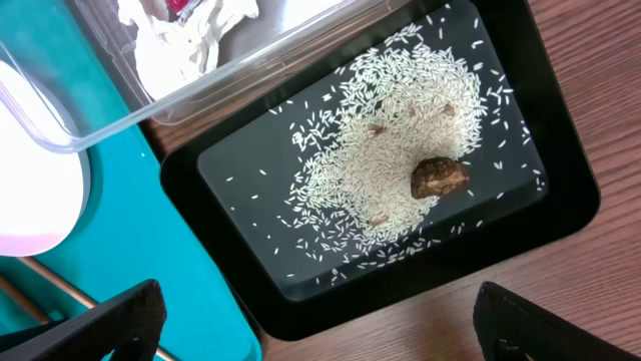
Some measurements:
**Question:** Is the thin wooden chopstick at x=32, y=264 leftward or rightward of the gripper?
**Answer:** From what I can see, left.

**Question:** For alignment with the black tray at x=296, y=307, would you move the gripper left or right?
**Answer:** From what I can see, left.

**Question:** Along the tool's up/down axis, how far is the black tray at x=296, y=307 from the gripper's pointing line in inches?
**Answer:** That's 6.6 in down, gripper frame.

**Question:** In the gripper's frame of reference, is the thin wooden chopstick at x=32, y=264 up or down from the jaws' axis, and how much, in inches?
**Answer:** You'd move 5.8 in down.

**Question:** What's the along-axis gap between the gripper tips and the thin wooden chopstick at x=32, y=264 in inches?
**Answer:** Around 7.6 in to go.

